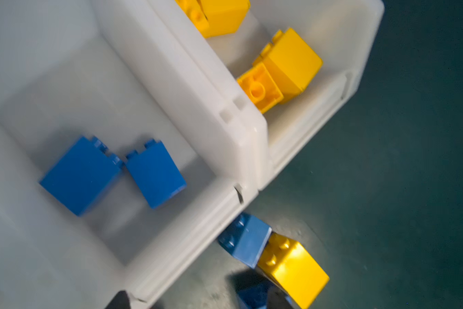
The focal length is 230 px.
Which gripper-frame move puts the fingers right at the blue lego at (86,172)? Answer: 6.9 cm to the left, then 1.6 cm up, then 6.8 cm forward
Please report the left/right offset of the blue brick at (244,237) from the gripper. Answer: 3.6 cm to the right
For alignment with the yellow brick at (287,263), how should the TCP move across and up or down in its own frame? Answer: 6.9 cm to the right, then 5.4 cm down
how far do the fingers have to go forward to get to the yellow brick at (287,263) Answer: ~6.1 cm
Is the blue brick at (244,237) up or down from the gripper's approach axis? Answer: down
